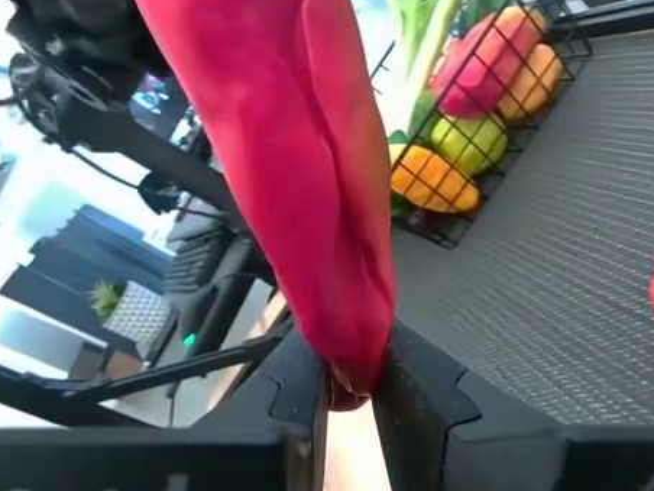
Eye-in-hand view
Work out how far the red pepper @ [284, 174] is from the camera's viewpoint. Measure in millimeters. The red pepper @ [284, 174] sits about 72mm away.
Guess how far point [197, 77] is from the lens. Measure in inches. 2.7in.
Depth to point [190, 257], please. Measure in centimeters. Maybe 115.3cm.
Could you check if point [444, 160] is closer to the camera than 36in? yep
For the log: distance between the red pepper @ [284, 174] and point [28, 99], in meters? Roughly 0.502m in a straight line.
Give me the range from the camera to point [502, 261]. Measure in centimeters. It's about 43.0cm away.
